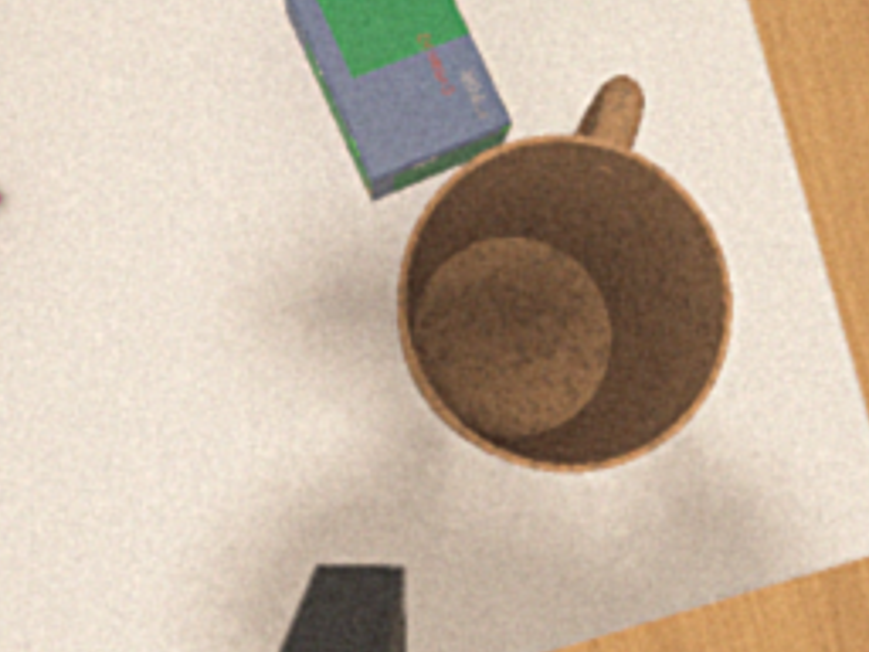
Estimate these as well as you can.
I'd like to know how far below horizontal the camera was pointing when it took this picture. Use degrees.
83
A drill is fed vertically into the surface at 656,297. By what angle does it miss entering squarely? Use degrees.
86
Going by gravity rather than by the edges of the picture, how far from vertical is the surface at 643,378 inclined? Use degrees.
5
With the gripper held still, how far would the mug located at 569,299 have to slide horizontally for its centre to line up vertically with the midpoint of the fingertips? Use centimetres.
5
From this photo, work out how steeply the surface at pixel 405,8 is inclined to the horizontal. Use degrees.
0
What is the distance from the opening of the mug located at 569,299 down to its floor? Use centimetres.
8
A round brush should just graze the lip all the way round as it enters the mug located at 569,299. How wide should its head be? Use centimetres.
7
